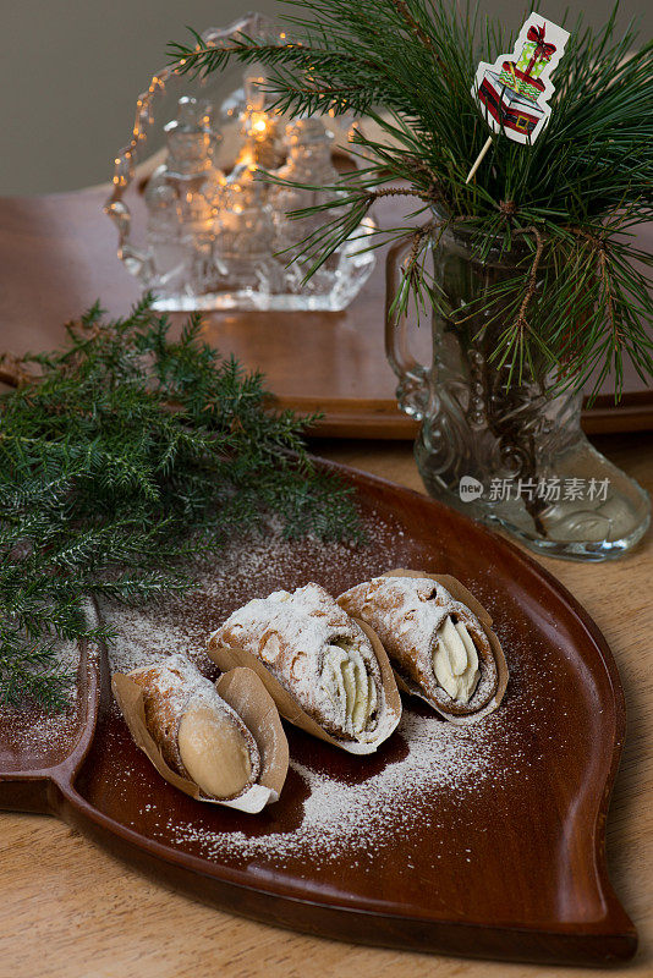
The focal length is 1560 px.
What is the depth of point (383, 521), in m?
0.743
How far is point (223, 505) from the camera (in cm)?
75.5
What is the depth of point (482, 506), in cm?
74.1
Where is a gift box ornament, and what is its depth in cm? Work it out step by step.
Pixel: (521, 81)
Endpoints: (500, 131), (547, 20)
Size in the image = √((547 − 500)² + (131 − 20)²) = 121 px
Actual size ≈ 4.9 cm
Distance from the camera = focal length × actual size / size in the image = 1560 × 4.9 / 121 = 63.2 cm
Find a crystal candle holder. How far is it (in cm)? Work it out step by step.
Pixel: (235, 203)
Endpoints: (162, 71), (289, 308)
Size in the image = √((289 − 162)² + (308 − 71)²) = 269 px
Actual size ≈ 15.9 cm
Distance from the camera = focal length × actual size / size in the image = 1560 × 15.9 / 269 = 92.2 cm
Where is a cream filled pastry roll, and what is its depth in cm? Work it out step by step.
Pixel: (318, 661)
Endpoints: (247, 603), (394, 727)
Size in the image = √((394 − 247)² + (727 − 603)²) = 192 px
Actual size ≈ 7.5 cm
Distance from the camera = focal length × actual size / size in the image = 1560 × 7.5 / 192 = 60.9 cm
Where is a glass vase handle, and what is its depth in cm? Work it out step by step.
Pixel: (400, 339)
Endpoints: (390, 248), (417, 419)
Size in the image = √((417 − 390)² + (419 − 248)²) = 173 px
Actual size ≈ 8.6 cm
Distance from the camera = focal length × actual size / size in the image = 1560 × 8.6 / 173 = 77.5 cm
